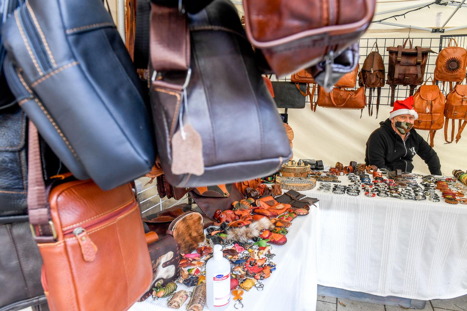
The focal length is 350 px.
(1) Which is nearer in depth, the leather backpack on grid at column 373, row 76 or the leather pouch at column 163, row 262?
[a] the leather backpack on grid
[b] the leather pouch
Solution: b
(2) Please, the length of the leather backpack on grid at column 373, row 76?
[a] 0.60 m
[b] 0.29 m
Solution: a
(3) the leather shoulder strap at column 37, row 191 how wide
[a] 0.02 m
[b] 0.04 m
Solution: b
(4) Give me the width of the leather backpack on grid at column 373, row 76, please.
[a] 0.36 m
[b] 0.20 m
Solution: b
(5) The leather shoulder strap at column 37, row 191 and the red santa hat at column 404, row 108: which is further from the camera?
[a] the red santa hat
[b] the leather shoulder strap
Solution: a
